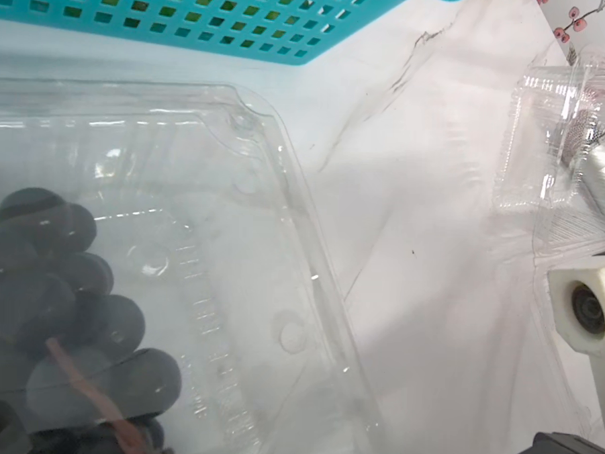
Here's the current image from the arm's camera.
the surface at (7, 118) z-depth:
19.6 cm
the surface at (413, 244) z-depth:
27.1 cm
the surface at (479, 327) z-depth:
27.2 cm
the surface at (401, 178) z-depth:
28.8 cm
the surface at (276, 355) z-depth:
20.7 cm
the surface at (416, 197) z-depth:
28.9 cm
